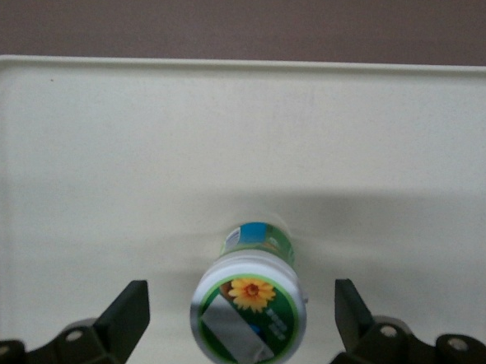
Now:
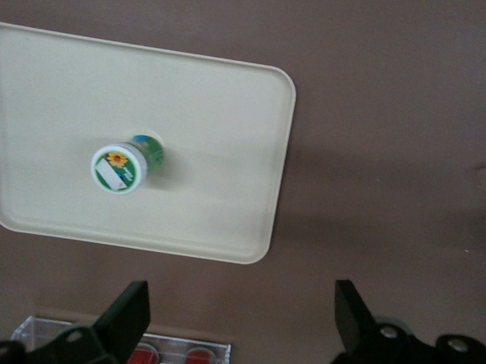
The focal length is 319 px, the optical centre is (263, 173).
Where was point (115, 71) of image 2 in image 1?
[200, 113]
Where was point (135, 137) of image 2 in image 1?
[244, 230]
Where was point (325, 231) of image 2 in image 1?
out of view
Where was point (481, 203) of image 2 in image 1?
out of view
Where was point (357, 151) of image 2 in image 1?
out of view
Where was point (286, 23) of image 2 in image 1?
out of view
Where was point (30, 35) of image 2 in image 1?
[57, 71]
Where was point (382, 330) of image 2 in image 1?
on the gripper
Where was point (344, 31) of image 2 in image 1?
out of view
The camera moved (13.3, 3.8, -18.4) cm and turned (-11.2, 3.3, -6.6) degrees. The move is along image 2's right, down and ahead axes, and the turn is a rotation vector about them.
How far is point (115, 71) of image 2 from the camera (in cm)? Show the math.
Same point in image 1: (200, 113)
Lens distortion: small
Without the rotation = (200, 113) rotated by (11.2, -3.3, 6.6) degrees = (188, 35)
Disparity in x = 188 - 115 = 73 px
Pixels from centre = 188 - 263 = -75 px
Depth = (focal length · move right - pixels from centre · move ahead) / disparity = (319 · 13.3 - (-75) · (-18.4)) / 73 = (4242.7 - 1380) / 73 = 2862.7 / 73 = 39.2 cm
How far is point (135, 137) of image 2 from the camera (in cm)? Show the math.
Same point in image 1: (244, 230)
Lens distortion: small
Without the rotation = (244, 230) rotated by (11.2, -3.3, 6.6) degrees = (223, 164)
Disparity in x = 223 - 135 = 88 px
Pixels from centre = 223 - 263 = -40 px
Depth = (focal length · move right - pixels from centre · move ahead) / disparity = (319 · 13.3 - (-40) · (-18.4)) / 88 = (4242.7 - 736) / 88 = 3506.7 / 88 = 39.8 cm
